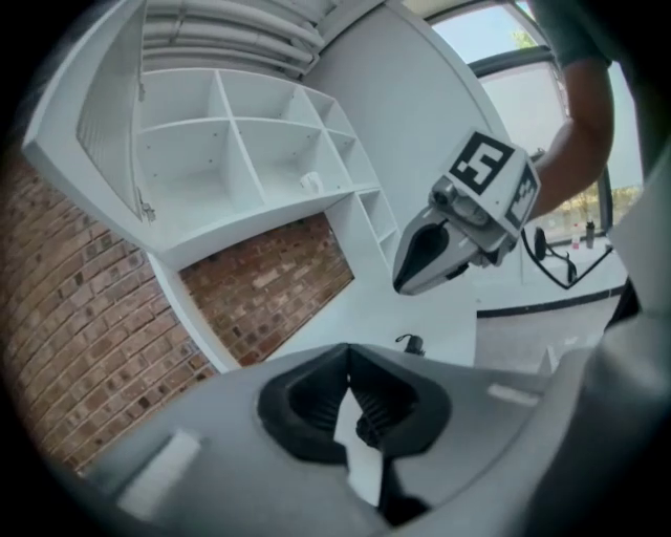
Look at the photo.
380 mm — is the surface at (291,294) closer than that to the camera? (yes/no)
no
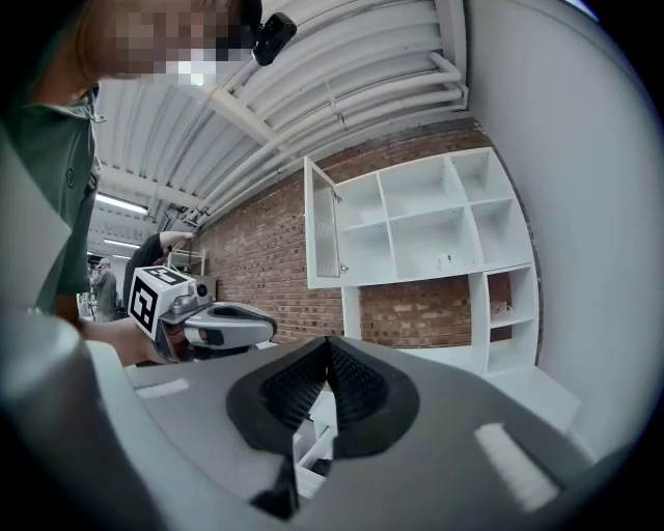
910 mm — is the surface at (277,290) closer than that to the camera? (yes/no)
no
